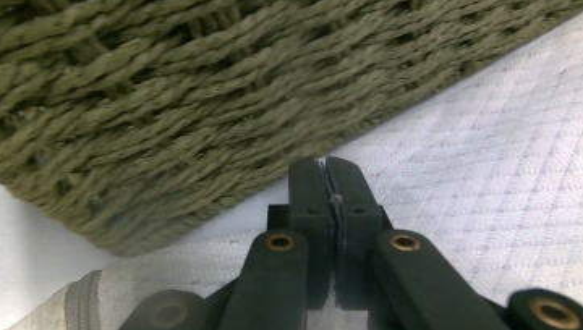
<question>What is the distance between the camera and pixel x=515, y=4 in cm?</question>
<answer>~12.3 cm</answer>
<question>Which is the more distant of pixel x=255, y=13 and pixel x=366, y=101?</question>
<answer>pixel x=366, y=101</answer>
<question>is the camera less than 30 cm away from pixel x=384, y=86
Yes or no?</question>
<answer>yes</answer>
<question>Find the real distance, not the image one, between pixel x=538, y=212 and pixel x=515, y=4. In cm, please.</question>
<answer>~7.3 cm</answer>
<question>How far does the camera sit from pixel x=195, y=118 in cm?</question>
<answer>~9.2 cm</answer>
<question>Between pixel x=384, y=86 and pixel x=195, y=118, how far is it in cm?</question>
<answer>~6.3 cm</answer>
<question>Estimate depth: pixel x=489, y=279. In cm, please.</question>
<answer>~9.0 cm</answer>
